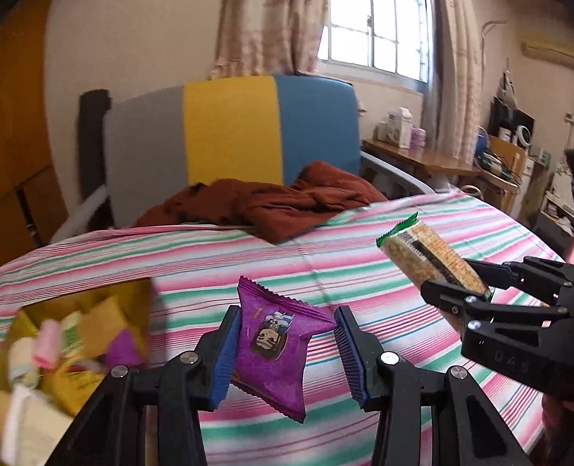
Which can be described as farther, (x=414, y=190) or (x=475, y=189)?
(x=475, y=189)

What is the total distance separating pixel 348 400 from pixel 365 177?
4.506ft

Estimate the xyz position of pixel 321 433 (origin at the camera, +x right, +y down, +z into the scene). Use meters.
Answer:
(0.029, 0.163, 0.145)

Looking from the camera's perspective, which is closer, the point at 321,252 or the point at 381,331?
the point at 381,331

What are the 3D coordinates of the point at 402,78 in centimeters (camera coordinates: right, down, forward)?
(78.4, -107.6, 126.9)

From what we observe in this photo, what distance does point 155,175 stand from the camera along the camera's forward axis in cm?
85.2

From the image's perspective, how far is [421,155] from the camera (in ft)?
3.581

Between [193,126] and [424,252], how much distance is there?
0.926 m

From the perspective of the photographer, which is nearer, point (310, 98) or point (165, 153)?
point (165, 153)

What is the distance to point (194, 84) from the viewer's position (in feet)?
2.655

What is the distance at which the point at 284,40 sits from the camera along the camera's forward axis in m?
0.850

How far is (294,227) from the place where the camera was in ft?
1.316

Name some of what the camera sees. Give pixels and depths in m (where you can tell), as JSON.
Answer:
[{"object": "wooden desk", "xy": [427, 157], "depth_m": 1.055}, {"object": "cracker pack", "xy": [431, 254], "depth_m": 0.161}, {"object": "striped tablecloth", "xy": [328, 258], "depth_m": 0.364}, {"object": "purple snack packet", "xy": [275, 339], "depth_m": 0.098}, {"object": "yellow box", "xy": [59, 349]}]

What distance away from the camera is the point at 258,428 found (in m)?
0.152

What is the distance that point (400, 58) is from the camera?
1.215 m

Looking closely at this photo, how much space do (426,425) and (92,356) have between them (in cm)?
33.1

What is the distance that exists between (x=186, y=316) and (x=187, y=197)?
0.409 metres

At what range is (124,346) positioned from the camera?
0.578 ft
